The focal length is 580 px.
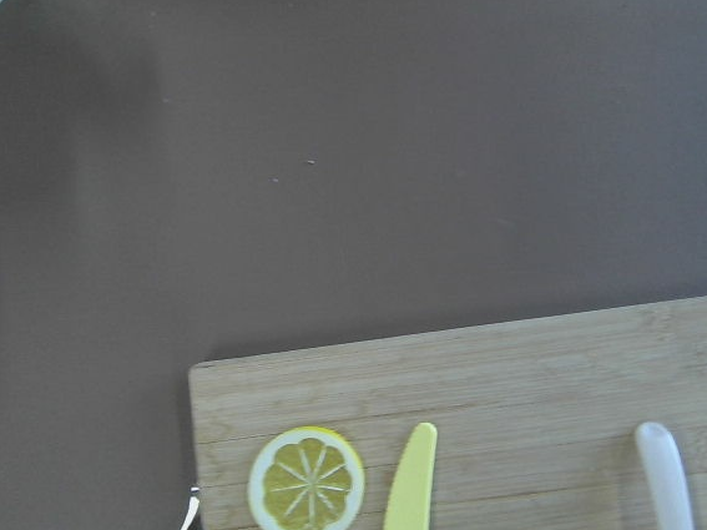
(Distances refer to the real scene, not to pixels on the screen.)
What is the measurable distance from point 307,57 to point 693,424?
28.4 centimetres

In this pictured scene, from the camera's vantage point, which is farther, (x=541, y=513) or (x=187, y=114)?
(x=187, y=114)

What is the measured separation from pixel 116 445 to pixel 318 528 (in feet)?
0.388

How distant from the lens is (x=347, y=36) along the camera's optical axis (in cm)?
33.3

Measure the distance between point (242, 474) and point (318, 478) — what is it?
0.039m

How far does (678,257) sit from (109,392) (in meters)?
0.319

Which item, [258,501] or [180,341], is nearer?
[258,501]

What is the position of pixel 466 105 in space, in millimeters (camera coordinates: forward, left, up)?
(327, -64, 90)

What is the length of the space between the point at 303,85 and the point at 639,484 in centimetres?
27.6

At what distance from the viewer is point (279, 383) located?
299 millimetres

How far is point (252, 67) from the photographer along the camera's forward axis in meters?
0.333

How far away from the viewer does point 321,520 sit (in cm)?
28.6

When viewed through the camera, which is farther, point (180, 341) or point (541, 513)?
point (180, 341)

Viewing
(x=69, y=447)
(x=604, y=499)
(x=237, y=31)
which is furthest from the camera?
(x=237, y=31)

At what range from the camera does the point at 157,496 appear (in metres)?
0.308

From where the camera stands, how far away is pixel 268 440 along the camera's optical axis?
11.62 inches

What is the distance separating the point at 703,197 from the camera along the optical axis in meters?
0.317

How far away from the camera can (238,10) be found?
33.7 cm

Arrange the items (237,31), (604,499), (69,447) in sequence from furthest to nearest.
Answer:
1. (237,31)
2. (69,447)
3. (604,499)

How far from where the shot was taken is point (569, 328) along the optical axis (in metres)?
0.296

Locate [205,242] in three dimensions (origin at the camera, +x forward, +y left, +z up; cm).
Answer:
(32.3, 8.2, 1.2)

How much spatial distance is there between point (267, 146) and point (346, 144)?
44mm

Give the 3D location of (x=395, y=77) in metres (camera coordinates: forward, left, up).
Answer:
(0.330, -0.024, 0.106)
